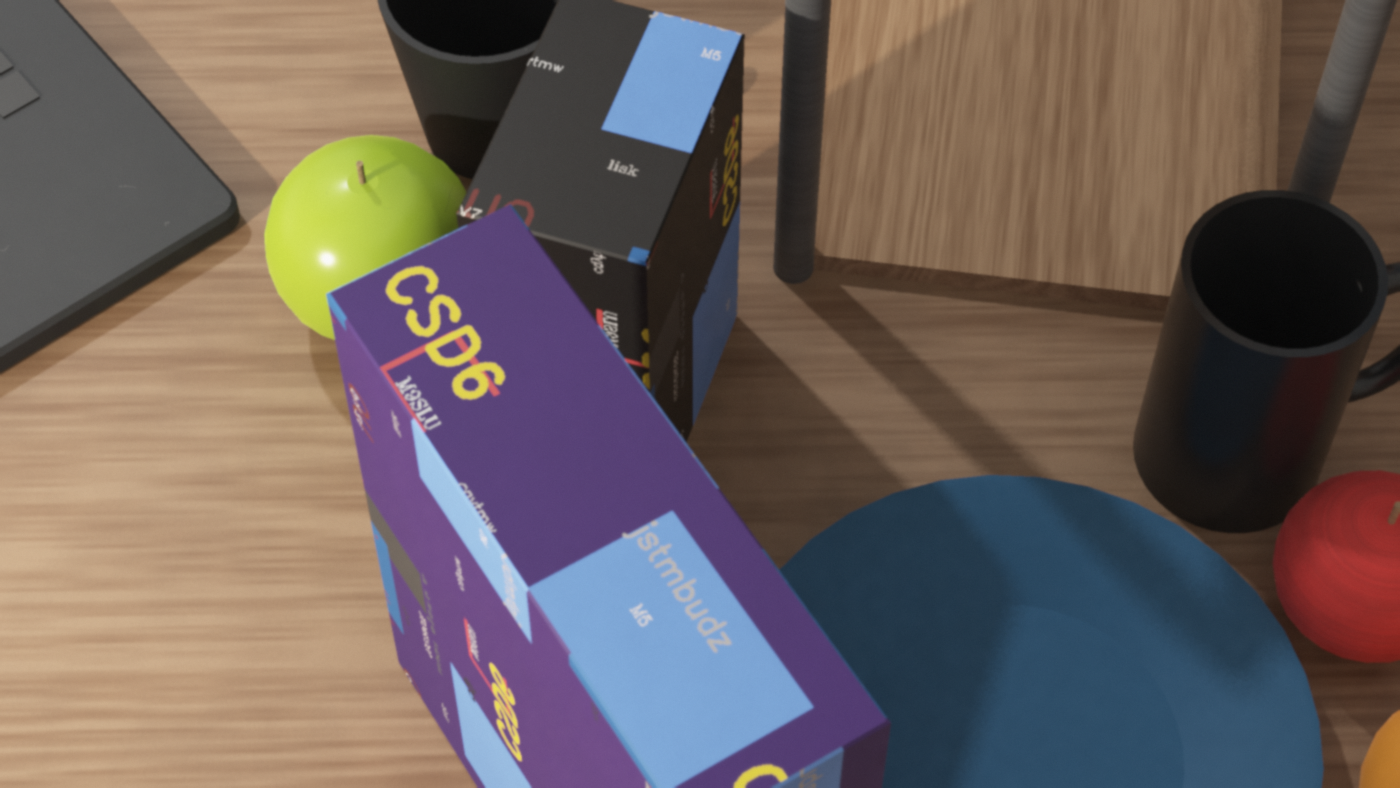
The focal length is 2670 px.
**What's the spatial distance between the spot at [1323, 383] and the spot at [925, 552]?
A. 27.9 cm
B. 53.6 cm
C. 14.5 cm
D. 103.1 cm**
C.

**Would you say the spot at [479, 131] or the spot at [667, 271] is farther from the camera?
A. the spot at [479, 131]
B. the spot at [667, 271]**
A.

**Hey, which is nearer the camera, the spot at [1390, 517] or the spot at [1290, 28]?
A. the spot at [1290, 28]
B. the spot at [1390, 517]**
B.

**Distance from the cup at [463, 84] to the spot at [667, 271]?
A. 15.6 cm
B. 26.7 cm**
A.

**i need the depth for the cup at [463, 84]
A. 44.1 cm
B. 426.9 cm
C. 94.0 cm
D. 200.3 cm**
C.

**Report the depth value at the spot at [144, 261].
A. 49.1 cm
B. 25.0 cm
C. 96.5 cm
D. 189.7 cm**
C.

**From the camera, how far is the spot at [925, 552]?
A. 11.0 cm
B. 90.0 cm
C. 44.6 cm
D. 22.1 cm**
B.

